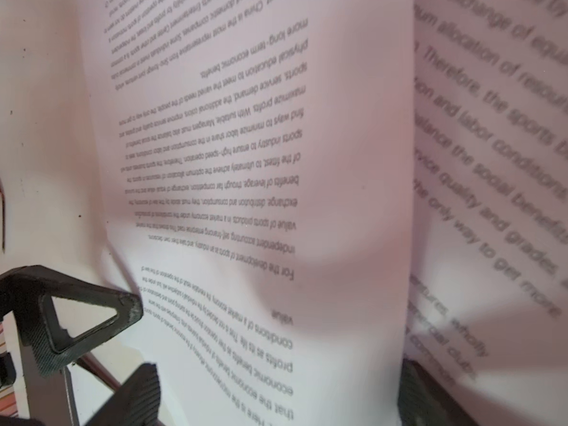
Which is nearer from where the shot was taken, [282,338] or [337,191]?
[337,191]

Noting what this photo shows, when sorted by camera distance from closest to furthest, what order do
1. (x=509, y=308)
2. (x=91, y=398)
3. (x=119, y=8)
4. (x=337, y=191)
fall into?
(x=509, y=308), (x=337, y=191), (x=119, y=8), (x=91, y=398)

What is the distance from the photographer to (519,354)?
8.2 cm

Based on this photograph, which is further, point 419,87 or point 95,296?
point 95,296

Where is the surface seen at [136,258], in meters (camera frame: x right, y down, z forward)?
(-0.095, 0.027, 0.205)

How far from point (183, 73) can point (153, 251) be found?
0.320 feet

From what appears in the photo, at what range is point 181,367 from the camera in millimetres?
187

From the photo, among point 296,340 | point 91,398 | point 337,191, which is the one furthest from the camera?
point 91,398

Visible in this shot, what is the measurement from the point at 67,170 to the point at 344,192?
10.11 inches

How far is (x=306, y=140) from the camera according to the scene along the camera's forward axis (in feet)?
0.346

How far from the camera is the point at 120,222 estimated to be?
21.1cm

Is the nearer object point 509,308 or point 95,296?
point 509,308

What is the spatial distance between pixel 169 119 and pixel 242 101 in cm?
5.2

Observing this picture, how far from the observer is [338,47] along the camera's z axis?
0.307 feet

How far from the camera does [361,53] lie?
3.57 inches

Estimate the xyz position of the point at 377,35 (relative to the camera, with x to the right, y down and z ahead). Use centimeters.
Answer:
(2.6, -4.6, 8.8)

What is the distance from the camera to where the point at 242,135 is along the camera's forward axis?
12.3 centimetres

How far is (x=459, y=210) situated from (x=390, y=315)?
3.6 cm

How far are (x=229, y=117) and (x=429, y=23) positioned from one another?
2.92 inches

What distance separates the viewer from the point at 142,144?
0.569 ft

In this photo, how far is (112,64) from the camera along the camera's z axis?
0.600ft

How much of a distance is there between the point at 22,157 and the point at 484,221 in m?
0.427

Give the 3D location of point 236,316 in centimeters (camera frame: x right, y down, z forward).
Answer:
(-2.2, 4.3, 14.5)
